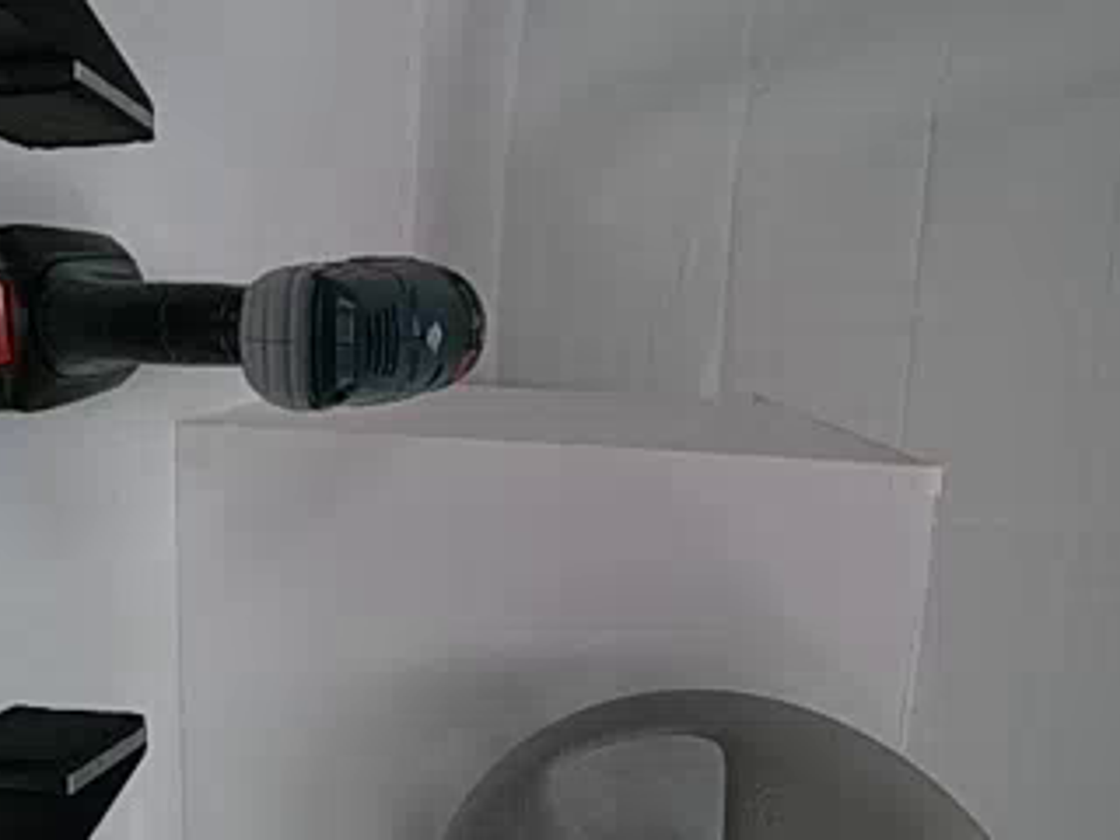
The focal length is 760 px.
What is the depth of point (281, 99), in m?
0.54
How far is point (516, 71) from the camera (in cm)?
93.3
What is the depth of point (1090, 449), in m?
0.94
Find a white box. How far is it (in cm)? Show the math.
Position in the image: (477, 561)
Edges: (184, 619), (922, 602)
Size in the image = √((922 - 184)² + (619 - 602)²) = 738 px
True size ≈ 39.8 cm
Depth = focal length × true size / size in the image = 760 × 39.8 / 738 = 41.0 cm
